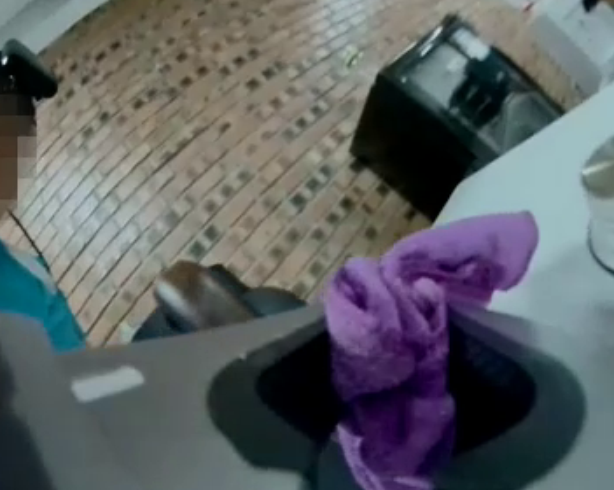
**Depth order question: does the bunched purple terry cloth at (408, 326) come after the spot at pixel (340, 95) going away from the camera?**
no

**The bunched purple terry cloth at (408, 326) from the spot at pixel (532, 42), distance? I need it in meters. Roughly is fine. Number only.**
2.08

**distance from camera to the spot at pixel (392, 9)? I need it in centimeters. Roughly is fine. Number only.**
92

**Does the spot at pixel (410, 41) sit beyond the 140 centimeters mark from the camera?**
no

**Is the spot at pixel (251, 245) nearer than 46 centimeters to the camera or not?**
no

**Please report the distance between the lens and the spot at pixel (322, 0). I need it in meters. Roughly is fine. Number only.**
0.91

